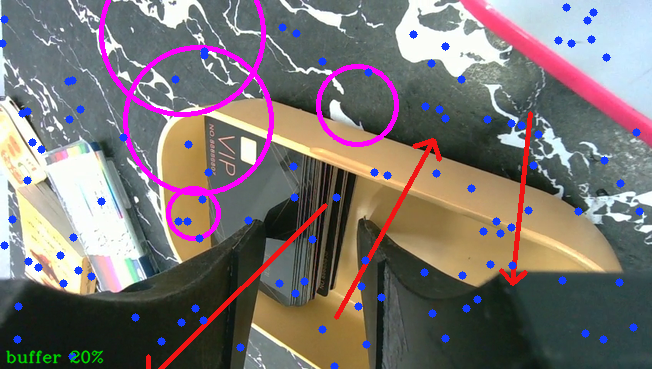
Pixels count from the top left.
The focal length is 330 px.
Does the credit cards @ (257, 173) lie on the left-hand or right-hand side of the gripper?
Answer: left
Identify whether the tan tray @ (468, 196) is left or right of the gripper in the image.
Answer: right
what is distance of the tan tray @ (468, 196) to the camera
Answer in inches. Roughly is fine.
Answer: about 4 in
